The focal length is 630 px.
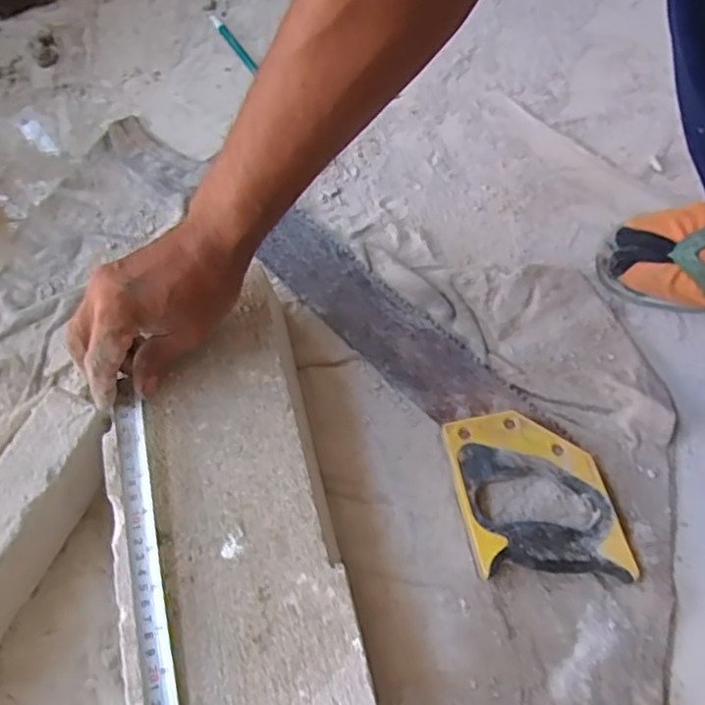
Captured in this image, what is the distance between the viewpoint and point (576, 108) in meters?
0.645

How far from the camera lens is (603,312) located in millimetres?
553

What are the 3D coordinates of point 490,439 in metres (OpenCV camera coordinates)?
(0.110, 0.069, 0.500)

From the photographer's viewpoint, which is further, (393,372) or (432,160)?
(432,160)

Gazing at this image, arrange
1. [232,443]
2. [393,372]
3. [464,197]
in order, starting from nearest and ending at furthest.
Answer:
1. [232,443]
2. [393,372]
3. [464,197]

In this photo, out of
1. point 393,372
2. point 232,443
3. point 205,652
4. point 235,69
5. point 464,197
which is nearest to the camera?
point 205,652

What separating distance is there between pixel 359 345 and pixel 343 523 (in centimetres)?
15.1

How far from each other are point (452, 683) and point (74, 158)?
607 mm

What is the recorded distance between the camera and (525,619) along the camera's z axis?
1.538 ft

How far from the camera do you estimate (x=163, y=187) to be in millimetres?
630

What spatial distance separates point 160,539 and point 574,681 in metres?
0.313

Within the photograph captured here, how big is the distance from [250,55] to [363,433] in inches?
17.98

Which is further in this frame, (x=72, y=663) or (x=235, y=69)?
(x=235, y=69)

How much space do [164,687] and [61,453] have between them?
0.179 m

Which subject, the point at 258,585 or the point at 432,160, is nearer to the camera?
the point at 258,585

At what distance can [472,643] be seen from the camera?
18.37 inches

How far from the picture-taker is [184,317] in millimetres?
415

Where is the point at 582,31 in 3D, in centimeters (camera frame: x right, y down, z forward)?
(25.5, -35.4, 69.2)

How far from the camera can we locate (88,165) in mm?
645

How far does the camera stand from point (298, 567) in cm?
41.8

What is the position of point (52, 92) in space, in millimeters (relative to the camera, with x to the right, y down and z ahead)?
(-328, -284, 685)

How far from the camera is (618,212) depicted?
1.959ft

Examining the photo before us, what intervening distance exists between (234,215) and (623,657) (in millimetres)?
415
